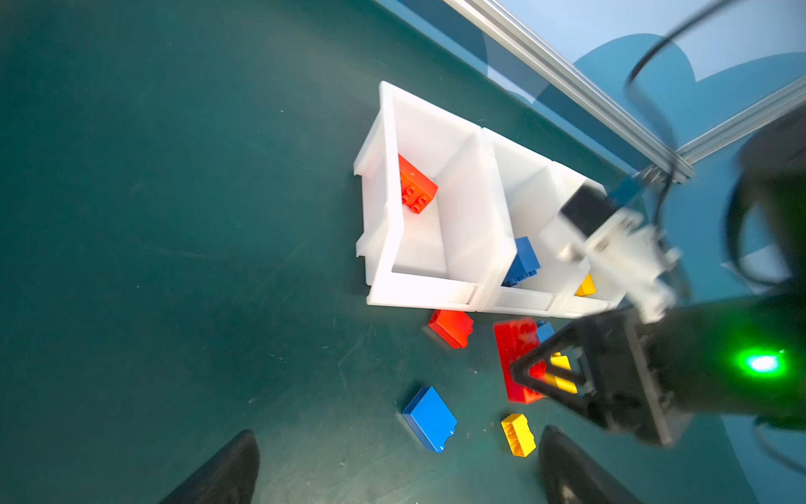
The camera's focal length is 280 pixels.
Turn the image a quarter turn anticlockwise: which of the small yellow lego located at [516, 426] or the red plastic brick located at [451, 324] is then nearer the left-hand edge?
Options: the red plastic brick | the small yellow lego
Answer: the red plastic brick
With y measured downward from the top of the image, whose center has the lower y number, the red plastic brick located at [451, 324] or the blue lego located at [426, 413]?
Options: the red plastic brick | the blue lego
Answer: the red plastic brick
